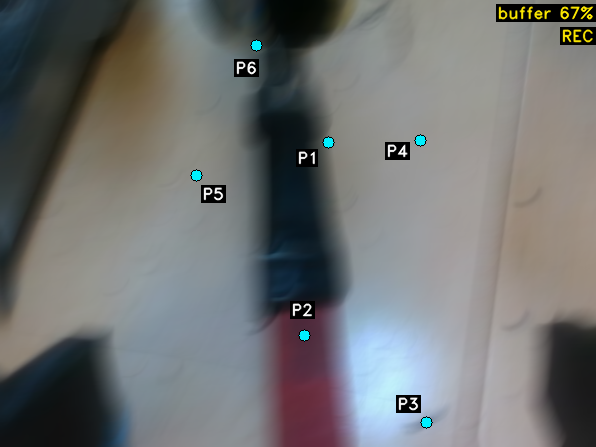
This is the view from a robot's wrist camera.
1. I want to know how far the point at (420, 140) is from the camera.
32.6 cm.
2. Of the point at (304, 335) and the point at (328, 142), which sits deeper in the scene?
The point at (328, 142).
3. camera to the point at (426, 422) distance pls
27.2 cm.
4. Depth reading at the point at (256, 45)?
20.3 cm.
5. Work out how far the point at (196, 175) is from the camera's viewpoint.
32.6 cm.
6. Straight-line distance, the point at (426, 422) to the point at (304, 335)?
13.2 cm.
